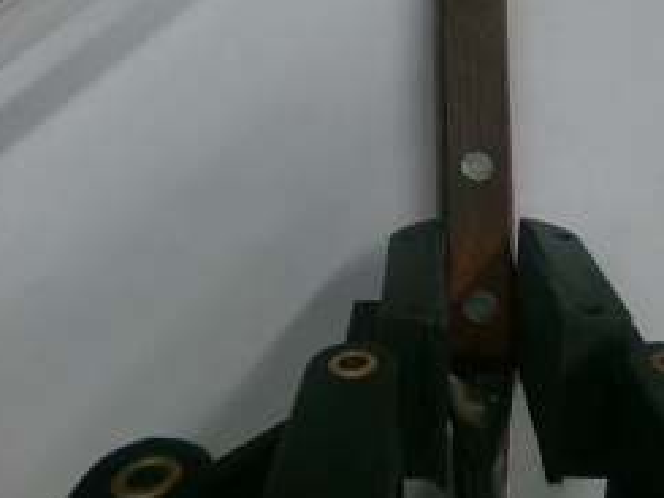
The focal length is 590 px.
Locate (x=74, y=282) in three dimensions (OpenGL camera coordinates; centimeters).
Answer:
(-4.8, -0.6, -12.1)

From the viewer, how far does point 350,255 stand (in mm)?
118

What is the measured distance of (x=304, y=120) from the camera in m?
0.129

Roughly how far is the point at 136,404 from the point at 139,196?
0.135 ft

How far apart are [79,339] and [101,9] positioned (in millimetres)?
75

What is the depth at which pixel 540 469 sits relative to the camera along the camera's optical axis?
0.093m

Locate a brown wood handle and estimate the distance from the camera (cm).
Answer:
(475, 139), 9.6 cm

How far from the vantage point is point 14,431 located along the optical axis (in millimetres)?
114

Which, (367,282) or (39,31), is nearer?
(367,282)

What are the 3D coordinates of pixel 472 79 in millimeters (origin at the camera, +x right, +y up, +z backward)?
(25, 30, -99)

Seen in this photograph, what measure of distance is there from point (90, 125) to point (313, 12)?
5.5cm

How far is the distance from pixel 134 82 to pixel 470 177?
3.17 inches

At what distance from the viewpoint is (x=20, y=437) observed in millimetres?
113

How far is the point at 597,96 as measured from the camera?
0.125 m

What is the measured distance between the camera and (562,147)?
122mm

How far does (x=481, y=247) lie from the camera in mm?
89

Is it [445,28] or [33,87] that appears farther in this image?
[33,87]
